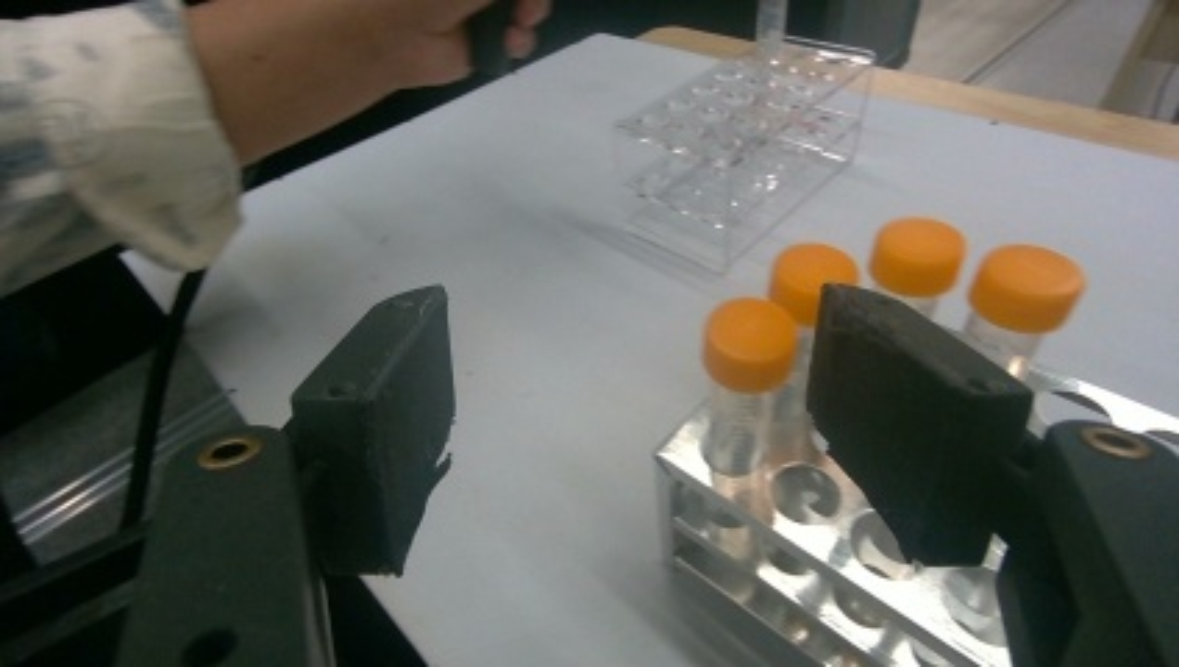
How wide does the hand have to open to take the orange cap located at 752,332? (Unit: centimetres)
1.9 cm.
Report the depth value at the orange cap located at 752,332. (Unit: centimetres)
13.6 cm.
